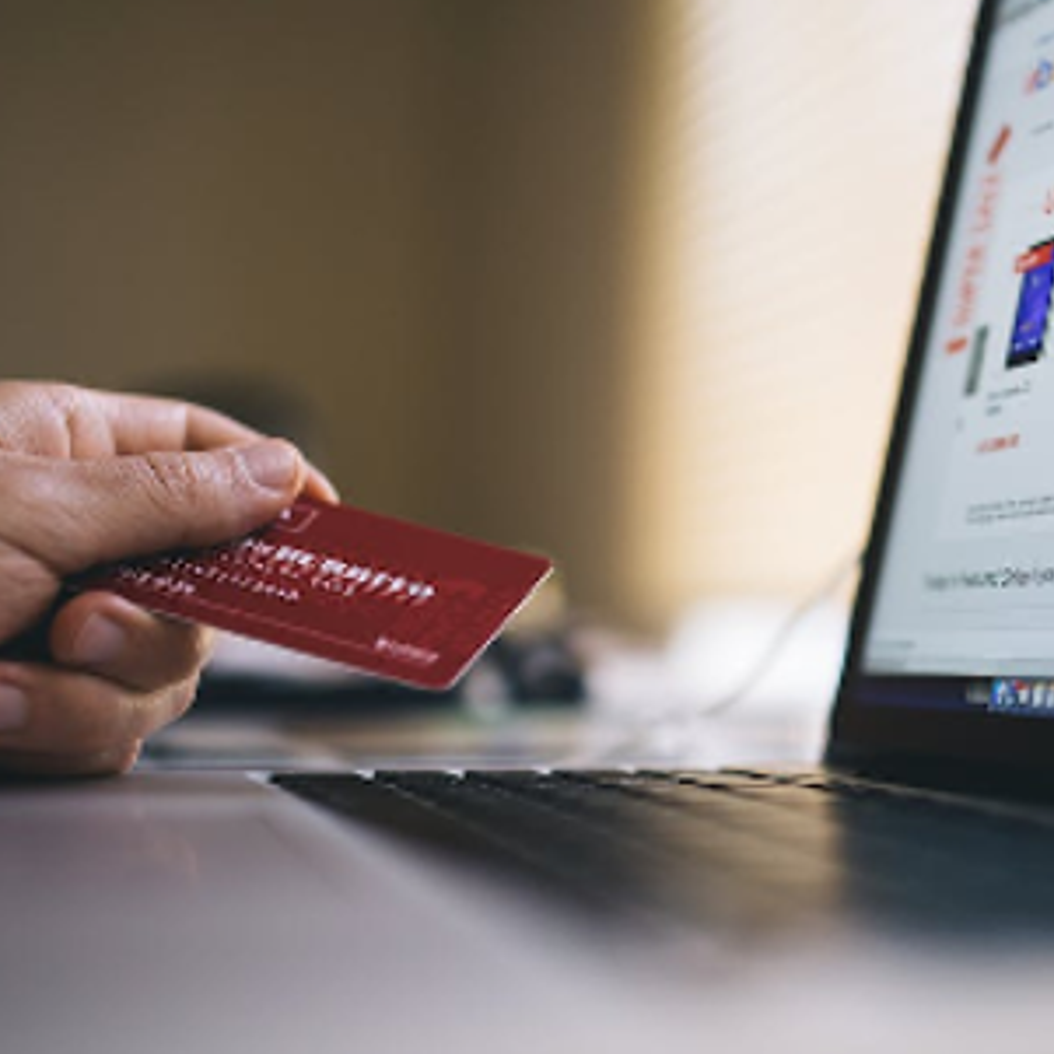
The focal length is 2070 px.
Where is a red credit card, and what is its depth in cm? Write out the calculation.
Position in the image: (344, 590)
Edge pixels: (75, 579), (523, 604)
Apparent size = sqrt((523 - 75)**2 + (604 - 579)**2) = 449 px
Actual size ~ 9.8 cm
Distance = focal length * actual size / apparent size = 2070 * 9.8 / 449 = 45.2 cm
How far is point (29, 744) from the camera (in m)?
0.448
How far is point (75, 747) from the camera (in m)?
0.454
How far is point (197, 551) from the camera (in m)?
0.466
